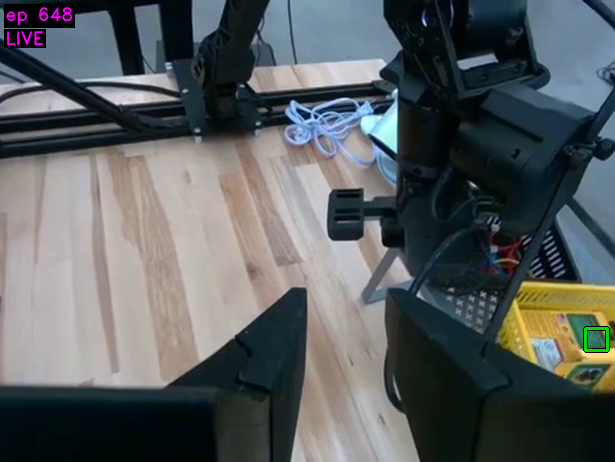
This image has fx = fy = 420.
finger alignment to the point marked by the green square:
27 centimetres right; 18 centimetres down.
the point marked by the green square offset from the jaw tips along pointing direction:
24 centimetres.
